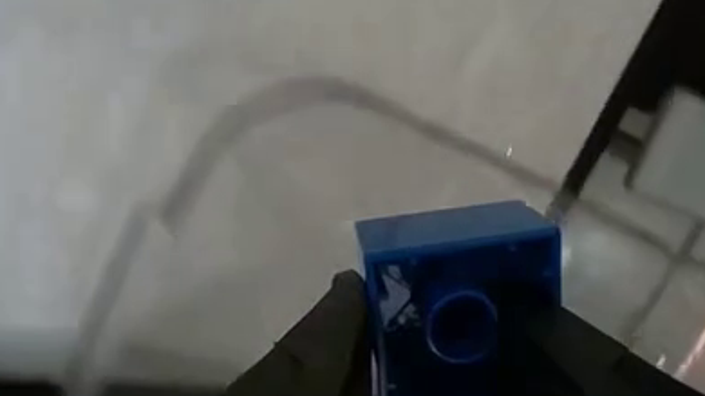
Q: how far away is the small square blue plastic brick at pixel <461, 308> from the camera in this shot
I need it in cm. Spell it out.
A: nine centimetres
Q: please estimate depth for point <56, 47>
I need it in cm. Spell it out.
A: twenty-one centimetres
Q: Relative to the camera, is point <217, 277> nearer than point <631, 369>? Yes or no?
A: no
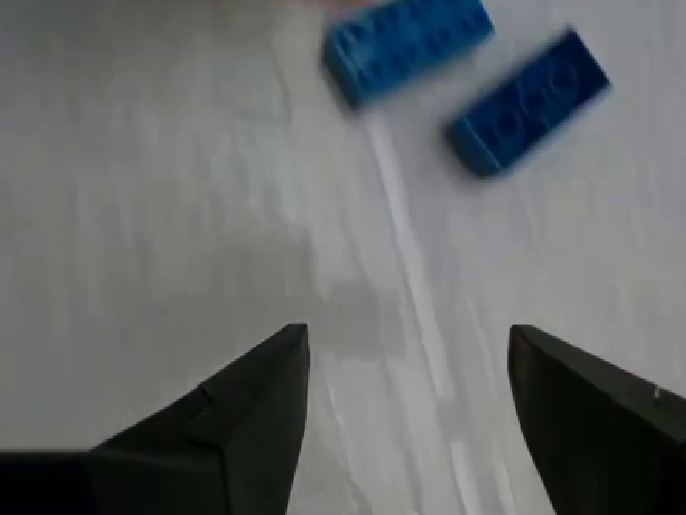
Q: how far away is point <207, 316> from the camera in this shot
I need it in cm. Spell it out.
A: twenty centimetres
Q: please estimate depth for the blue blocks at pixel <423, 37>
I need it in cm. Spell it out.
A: twenty centimetres
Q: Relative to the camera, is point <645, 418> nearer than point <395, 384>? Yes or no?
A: yes
